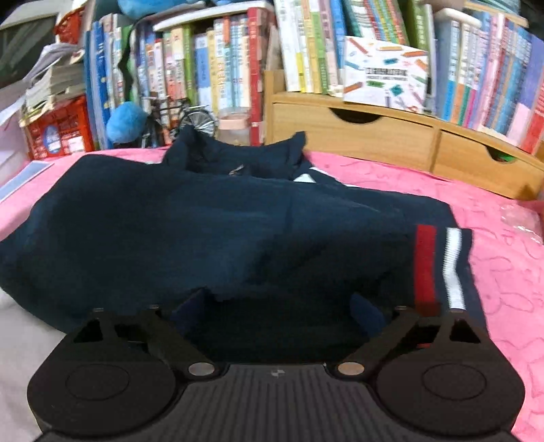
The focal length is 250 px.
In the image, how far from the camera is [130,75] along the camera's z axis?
0.337 meters

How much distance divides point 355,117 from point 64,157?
1.991 feet

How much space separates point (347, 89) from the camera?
286mm

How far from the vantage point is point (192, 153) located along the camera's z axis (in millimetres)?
294

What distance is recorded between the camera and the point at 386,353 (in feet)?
0.202

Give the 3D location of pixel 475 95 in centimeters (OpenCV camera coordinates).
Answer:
(29.1, -20.6, 24.8)

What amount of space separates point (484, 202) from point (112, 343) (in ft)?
1.309

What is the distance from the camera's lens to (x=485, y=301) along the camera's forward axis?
0.495 feet

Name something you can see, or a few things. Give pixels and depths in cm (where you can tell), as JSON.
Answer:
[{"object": "blue ball", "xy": [124, 121], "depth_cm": 34.5}, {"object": "navy garment", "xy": [211, 231]}, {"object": "model bicycle", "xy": [180, 115], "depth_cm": 39.0}, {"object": "pink cloth", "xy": [503, 272]}]

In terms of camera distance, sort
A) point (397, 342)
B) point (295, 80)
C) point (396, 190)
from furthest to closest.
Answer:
point (295, 80), point (396, 190), point (397, 342)

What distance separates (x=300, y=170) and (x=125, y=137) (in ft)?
1.068

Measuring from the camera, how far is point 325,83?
0.346m

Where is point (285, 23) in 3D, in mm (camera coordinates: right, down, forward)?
(13, -328, 298)

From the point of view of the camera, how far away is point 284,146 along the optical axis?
296mm

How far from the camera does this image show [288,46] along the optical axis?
32.2 cm

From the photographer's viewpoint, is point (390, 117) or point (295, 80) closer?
point (390, 117)

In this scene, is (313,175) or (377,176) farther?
(377,176)

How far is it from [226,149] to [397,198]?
0.225 metres
